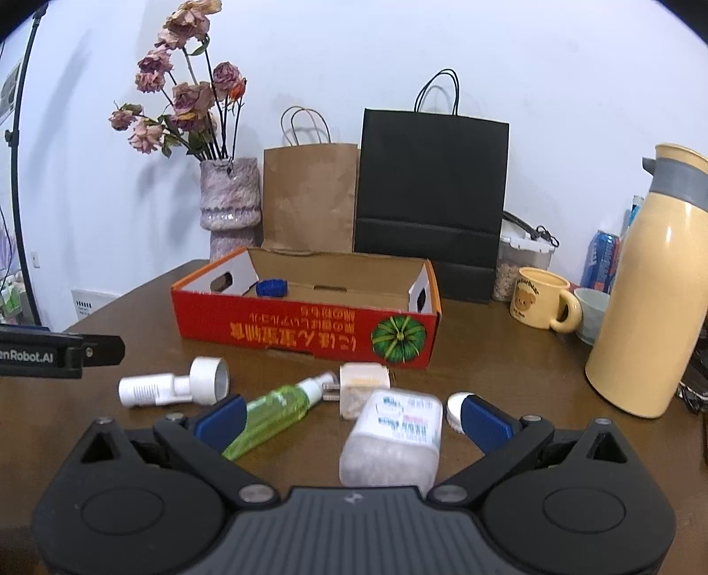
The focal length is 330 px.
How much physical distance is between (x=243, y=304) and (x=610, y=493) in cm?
37.0

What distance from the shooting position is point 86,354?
0.134 meters

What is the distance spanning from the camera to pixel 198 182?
0.711m

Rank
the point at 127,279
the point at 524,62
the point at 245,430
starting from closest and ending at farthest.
the point at 245,430 → the point at 524,62 → the point at 127,279

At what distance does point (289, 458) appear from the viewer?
24.4 centimetres

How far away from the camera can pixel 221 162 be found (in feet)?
1.799

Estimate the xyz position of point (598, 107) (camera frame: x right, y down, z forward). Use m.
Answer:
(0.526, -0.460, 0.449)

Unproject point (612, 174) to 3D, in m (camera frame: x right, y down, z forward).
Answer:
(0.563, -0.319, 0.503)

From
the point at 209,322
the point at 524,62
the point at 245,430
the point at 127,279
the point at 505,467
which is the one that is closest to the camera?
the point at 505,467

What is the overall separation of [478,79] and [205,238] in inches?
29.24

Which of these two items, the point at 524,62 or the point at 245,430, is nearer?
the point at 245,430

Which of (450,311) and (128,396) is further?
(450,311)

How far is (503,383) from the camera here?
0.347 meters

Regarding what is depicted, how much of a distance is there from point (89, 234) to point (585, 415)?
138.4 centimetres

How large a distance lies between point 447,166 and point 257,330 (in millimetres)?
401

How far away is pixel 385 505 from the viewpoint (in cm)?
5.3

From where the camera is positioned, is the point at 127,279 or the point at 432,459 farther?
the point at 127,279

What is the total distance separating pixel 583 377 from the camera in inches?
13.96

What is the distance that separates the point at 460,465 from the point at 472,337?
24.0 centimetres

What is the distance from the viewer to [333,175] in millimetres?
588

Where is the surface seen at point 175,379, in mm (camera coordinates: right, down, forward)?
(-176, 59, 283)

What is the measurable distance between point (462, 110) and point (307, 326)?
1.745 ft

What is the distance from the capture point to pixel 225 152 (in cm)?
54.9
